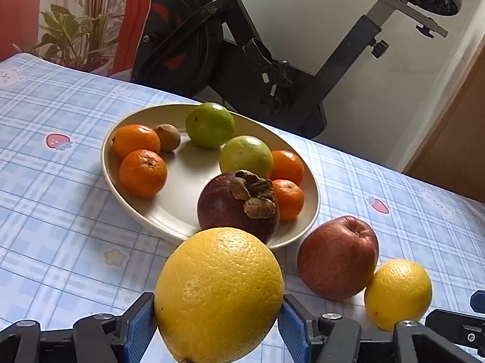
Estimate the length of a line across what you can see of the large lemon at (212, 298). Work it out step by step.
Physical span ≈ 5.0 cm
Endpoints: (157, 326), (279, 265)
Span in pixels = sqrt((279 - 157)^2 + (326 - 265)^2) = 136 px
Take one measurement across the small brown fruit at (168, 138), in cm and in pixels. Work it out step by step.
Physical span ≈ 2.6 cm
Endpoints: (164, 124), (173, 151)
Span in pixels = sqrt((173 - 164)^2 + (151 - 124)^2) = 28 px
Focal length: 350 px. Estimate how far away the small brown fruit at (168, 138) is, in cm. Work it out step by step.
Distance from the camera = focal length * physical span / span in pixels = 350 * 2.6 / 28 = 32.5 cm
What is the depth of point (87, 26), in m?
0.807
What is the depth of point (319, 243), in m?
0.239
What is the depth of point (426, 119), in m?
0.742
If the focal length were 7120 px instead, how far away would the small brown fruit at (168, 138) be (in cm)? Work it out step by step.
Distance from the camera = focal length * physical span / span in pixels = 7120 * 2.6 / 28 = 661.1 cm
